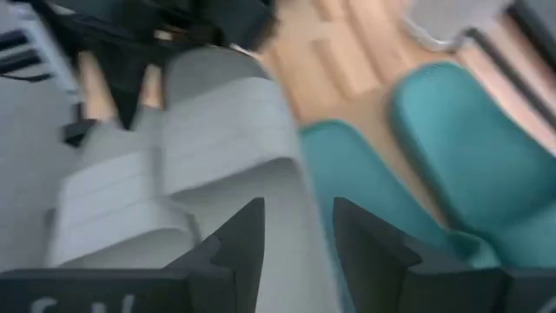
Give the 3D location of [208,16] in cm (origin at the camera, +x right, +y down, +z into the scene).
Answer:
(-5.0, -10.5, 20.6)

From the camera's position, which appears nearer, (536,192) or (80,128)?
(536,192)

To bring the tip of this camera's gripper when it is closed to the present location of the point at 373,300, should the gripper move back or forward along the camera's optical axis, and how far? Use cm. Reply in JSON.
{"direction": "back", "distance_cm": 3.5}

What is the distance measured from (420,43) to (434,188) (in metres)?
0.340

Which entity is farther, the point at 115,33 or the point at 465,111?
the point at 465,111

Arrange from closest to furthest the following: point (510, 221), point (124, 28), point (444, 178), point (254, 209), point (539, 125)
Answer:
point (254, 209)
point (124, 28)
point (510, 221)
point (444, 178)
point (539, 125)

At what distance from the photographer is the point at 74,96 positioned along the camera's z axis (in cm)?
47.6

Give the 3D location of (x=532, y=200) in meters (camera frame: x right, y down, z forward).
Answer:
(0.187, 0.031, 0.202)

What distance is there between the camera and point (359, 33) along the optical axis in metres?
0.480

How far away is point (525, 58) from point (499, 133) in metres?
0.325

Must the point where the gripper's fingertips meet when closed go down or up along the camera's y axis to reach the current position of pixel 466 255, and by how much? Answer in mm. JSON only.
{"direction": "down", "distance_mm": 45}

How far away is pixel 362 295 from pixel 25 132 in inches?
77.56

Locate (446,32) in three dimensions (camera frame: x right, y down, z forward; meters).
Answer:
(0.263, -0.193, 0.427)

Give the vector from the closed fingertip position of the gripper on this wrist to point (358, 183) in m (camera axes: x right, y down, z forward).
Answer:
(0.056, 0.001, 0.117)

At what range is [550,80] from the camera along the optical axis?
0.424m

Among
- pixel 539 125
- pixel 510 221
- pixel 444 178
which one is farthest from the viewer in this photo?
pixel 539 125

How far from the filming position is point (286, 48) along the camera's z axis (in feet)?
1.584

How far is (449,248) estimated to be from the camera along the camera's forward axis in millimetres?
196

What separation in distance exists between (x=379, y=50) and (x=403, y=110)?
27.4 cm

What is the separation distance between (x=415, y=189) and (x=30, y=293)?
0.249 m

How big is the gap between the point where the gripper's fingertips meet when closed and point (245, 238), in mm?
42

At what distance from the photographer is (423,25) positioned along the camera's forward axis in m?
0.441

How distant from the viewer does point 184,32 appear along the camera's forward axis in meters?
0.223

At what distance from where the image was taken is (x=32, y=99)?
1.553 meters

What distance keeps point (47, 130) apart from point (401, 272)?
1896mm

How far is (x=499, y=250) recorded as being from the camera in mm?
183

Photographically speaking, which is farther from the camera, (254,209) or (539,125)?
(539,125)
